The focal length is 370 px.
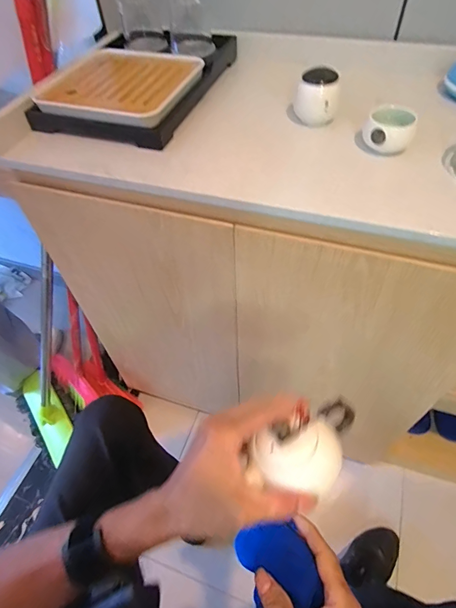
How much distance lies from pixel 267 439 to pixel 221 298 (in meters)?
0.312

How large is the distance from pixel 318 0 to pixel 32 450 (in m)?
1.269

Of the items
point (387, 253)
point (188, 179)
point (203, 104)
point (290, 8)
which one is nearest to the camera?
point (387, 253)

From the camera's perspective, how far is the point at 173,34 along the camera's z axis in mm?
651

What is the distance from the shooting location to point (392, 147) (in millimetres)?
462

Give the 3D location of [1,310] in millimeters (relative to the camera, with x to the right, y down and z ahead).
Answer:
(-619, 17, 1006)

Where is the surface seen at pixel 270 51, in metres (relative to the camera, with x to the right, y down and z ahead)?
(0.076, -0.451, 0.657)

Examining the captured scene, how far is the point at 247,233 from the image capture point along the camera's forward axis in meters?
0.473

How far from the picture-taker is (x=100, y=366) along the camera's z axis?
1079 millimetres

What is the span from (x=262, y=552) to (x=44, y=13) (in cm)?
76.7

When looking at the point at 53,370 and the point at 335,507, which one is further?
the point at 53,370

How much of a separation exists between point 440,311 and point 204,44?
60.5 centimetres

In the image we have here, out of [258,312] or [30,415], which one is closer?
[258,312]

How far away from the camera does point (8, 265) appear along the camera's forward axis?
4.735 feet

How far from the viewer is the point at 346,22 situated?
68.7 cm

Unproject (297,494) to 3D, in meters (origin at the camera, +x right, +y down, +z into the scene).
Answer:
(0.055, 0.151, 0.290)

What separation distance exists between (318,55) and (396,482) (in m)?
1.034

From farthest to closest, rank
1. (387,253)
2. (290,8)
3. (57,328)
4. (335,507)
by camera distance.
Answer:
(57,328)
(335,507)
(290,8)
(387,253)

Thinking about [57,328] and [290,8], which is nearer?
[290,8]

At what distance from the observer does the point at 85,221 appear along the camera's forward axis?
2.006 ft

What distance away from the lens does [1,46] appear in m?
0.630

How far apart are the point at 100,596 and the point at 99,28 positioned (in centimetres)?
81.9

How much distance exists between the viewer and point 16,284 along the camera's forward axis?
4.816 feet
